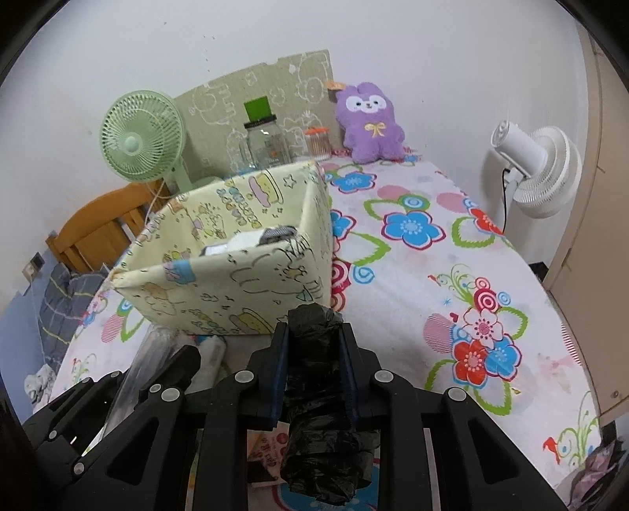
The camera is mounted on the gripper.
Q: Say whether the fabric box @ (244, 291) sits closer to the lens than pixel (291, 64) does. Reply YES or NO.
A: YES
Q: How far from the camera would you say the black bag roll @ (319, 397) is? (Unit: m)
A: 0.104m
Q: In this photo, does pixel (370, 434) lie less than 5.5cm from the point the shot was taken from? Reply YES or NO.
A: NO
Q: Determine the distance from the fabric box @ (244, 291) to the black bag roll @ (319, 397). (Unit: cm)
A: 9.4cm
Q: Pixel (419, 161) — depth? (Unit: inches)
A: 17.3in
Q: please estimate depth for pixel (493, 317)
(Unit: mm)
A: 170mm
